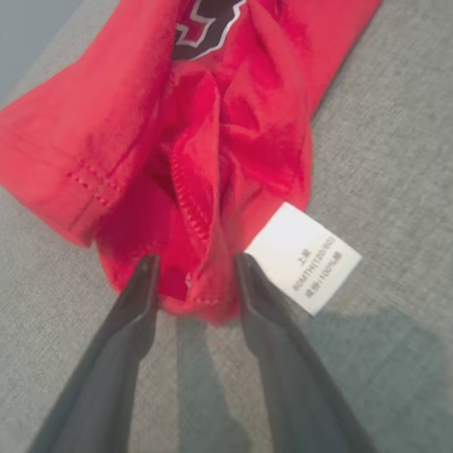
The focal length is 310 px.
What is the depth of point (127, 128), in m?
0.096
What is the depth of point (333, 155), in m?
0.112
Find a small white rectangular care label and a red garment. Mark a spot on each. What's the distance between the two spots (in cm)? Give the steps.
Small white rectangular care label: at (307, 262), depth ~ 10.1 cm
Red garment: at (120, 134), depth ~ 9.5 cm
Gap across the image ~ 7.2 cm
Depth gap = 10.1 - 9.5 = 0.6 cm
Straight-line distance = sqrt(gap across the image**2 + depth gap**2) = sqrt(7.2**2 + 0.6**2) = 7.2 cm
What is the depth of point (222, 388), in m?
0.105
